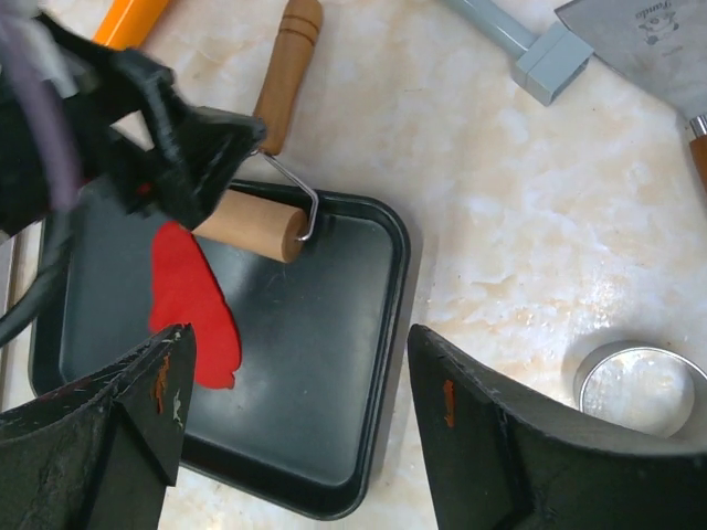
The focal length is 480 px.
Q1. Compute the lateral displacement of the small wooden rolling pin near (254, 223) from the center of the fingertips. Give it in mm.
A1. 36 to the left

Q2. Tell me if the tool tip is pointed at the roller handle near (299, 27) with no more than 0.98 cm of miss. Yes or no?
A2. No.

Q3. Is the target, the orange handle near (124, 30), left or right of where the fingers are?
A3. left

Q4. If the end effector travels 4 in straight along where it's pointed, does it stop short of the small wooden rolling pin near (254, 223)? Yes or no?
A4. Yes.

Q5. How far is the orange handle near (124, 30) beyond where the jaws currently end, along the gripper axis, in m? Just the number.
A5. 0.33

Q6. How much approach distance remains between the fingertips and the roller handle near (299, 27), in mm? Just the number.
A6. 274

